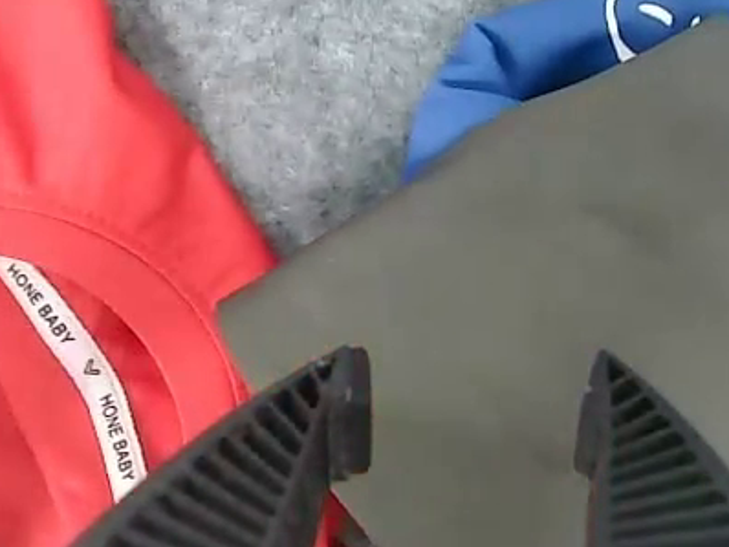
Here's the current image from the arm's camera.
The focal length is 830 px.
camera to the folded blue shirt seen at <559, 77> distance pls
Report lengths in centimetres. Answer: 22.2 centimetres
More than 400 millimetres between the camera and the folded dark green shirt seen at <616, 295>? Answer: no
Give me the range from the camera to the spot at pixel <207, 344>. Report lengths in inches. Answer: 9.4 inches
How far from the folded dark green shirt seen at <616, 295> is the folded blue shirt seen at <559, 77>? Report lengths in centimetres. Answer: 6.1 centimetres
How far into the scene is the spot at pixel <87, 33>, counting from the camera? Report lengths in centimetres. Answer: 22.2 centimetres
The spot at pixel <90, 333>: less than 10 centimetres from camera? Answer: no
